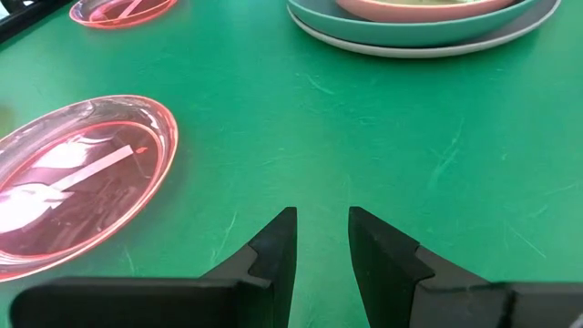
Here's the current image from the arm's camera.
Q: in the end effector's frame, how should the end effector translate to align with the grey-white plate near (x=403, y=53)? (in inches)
Right by 3.0 inches / up by 2.4 inches.
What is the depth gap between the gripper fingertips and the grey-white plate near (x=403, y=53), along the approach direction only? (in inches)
Approximately 6.0 inches.
